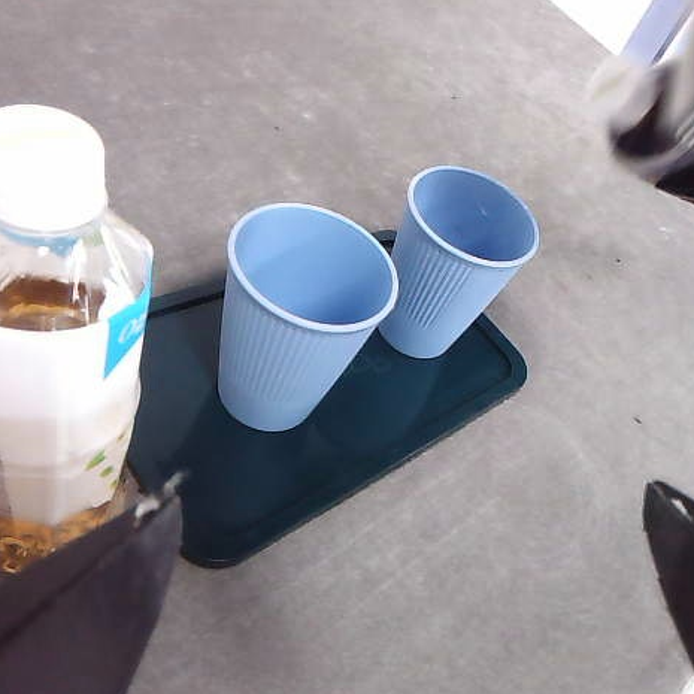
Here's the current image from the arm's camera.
To slide the white cap at pixel (x=36, y=154) away from the centre of the photo, which side of it should you push on, left or right? Answer: right
If a grasp were aimed at the exact centre of this view, on which side of the gripper would the white cap at pixel (x=36, y=154) be, left or right? Answer: left
Were the bottle at pixel (x=36, y=273) dragged directly away from the gripper, would it drift left or right in this view? Answer: left
